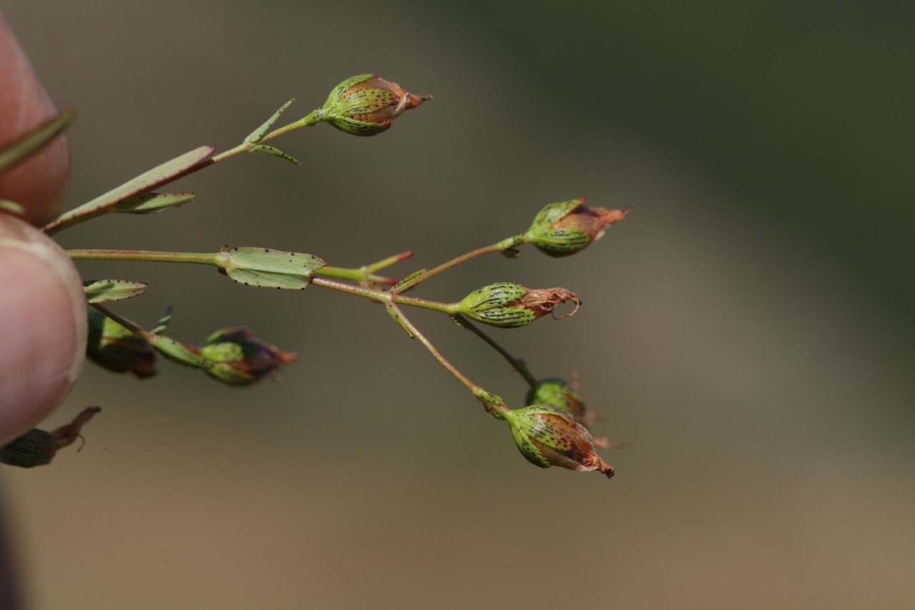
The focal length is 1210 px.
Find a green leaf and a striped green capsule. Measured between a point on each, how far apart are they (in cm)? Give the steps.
Green leaf: at (131, 189), depth ≈ 9.3 cm
Striped green capsule: at (367, 104), depth ≈ 9.9 cm
Difference in the image plane ≈ 1.9 cm
Depth difference = 9.9 - 9.3 = 0.6 cm
Straight-line distance = √(difference in the image plane² + depth difference²) = √(1.9² + 0.6²) = 2.0 cm
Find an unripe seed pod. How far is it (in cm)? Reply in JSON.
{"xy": [513, 304], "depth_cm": 9.4}
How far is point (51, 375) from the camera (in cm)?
9.1
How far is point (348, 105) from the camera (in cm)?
9.9
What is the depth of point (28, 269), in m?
0.087
